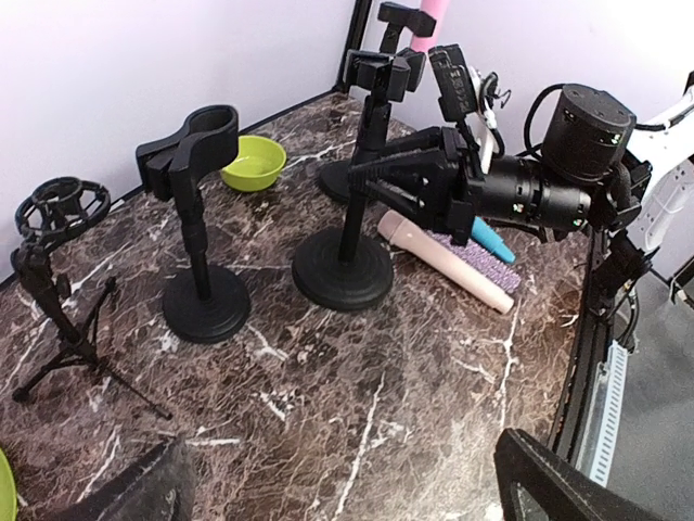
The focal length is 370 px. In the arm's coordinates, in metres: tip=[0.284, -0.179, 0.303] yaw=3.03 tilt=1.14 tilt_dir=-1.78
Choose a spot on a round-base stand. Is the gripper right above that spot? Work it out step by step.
Round-base stand: at (342, 271)
Spot straight below the gripper: (286, 508)
Gap right in the picture ≈ 0.037 m
Gap up in the picture ≈ 0.219 m
Picture right, in the arm's axes = (cos(yaw), sin(yaw)) = (cos(3.03), sin(3.03)) = (-0.994, 0.111)
Picture up, in the arm's axes = (-sin(yaw), cos(yaw)) = (-0.111, -0.994)
Move = gap right · picture right + gap up · picture up = 0.037 · (-0.994, 0.111) + 0.219 · (-0.111, -0.994) = (-0.061, -0.214) m
Goal = tip + move = (0.284, -0.179) + (-0.061, -0.214) = (0.223, -0.393) m
Distance to move = √((-0.061)² + (-0.214)²) = 0.223 m
Lined up (within 0.02 m)? 0.223 ≥ 0.02, so no
